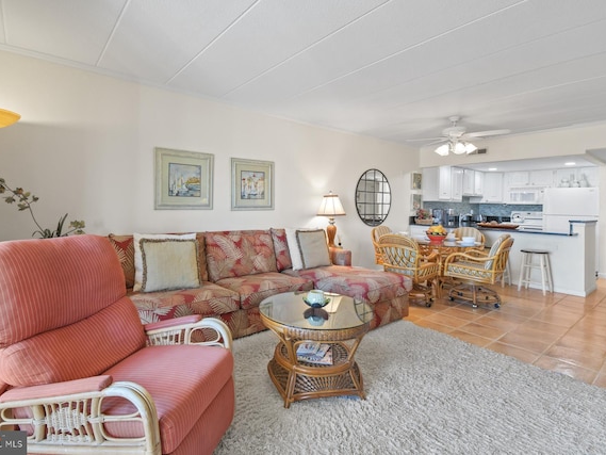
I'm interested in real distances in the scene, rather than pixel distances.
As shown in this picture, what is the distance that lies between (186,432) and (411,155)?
6.10m

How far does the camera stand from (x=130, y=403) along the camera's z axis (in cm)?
128

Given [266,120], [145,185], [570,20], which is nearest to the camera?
[570,20]

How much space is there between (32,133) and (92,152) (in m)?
0.44

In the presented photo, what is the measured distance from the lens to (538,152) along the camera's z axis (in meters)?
5.15

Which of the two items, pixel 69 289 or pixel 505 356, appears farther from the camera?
pixel 505 356

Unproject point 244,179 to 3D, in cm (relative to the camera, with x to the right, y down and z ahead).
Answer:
(-72, -58, 408)

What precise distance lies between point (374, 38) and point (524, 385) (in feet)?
8.60

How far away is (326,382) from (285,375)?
0.88ft

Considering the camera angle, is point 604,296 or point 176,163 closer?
point 176,163

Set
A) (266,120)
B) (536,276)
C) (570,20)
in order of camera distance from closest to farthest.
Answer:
(570,20), (266,120), (536,276)

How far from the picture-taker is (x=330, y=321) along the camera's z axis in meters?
2.10

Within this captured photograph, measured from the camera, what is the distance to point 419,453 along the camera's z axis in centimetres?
165

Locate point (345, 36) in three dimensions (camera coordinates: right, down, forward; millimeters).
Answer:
(301, -1356, 2398)

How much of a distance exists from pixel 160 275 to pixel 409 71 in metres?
2.79

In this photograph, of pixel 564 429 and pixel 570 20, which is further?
pixel 570 20

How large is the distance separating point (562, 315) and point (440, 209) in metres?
3.75

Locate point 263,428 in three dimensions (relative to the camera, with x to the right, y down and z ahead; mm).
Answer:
(-213, 1081, 1799)

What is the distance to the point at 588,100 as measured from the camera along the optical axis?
146 inches

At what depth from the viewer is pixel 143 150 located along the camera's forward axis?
3.31 m

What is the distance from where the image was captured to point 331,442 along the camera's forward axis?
172cm

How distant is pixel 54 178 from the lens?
285 centimetres

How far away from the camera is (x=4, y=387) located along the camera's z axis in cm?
127
